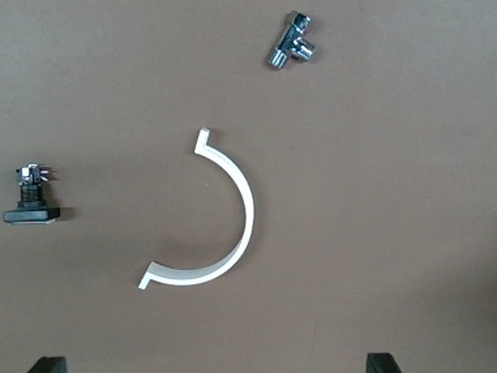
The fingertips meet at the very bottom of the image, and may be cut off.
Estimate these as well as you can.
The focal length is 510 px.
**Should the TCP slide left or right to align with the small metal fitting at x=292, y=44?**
right

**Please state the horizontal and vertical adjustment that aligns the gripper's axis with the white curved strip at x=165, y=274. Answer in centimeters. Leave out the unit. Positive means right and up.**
-8.9, -8.6

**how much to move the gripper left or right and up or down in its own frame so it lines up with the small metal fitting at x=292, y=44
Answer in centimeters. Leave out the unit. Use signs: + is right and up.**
5.1, 16.3

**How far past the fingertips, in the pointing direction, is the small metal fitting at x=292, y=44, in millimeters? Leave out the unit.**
365

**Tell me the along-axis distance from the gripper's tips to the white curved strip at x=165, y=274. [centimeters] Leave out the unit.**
40.1

